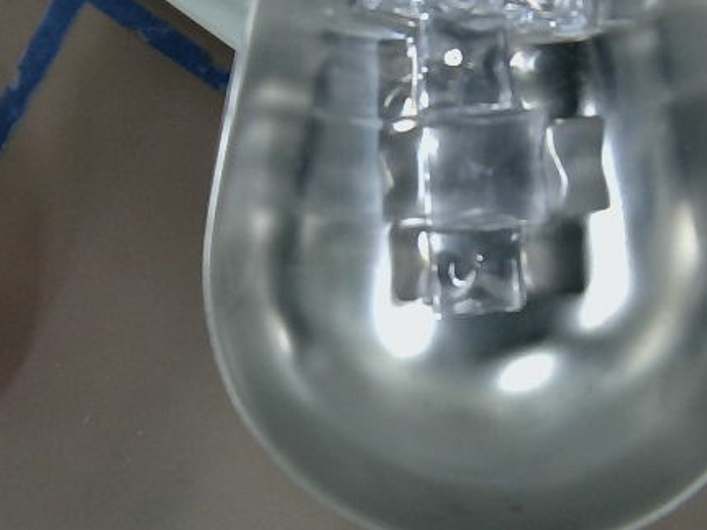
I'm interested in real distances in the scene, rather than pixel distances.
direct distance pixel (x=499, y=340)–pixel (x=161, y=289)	19cm
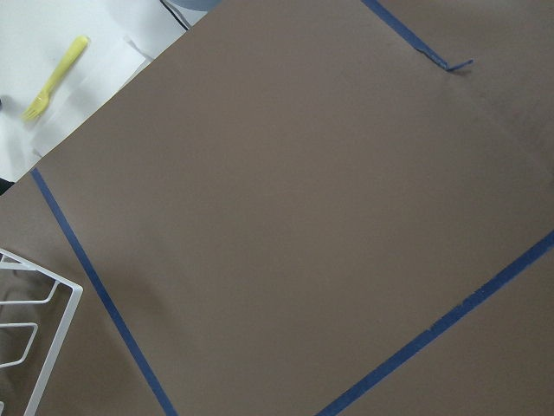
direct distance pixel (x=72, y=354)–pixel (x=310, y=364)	25cm
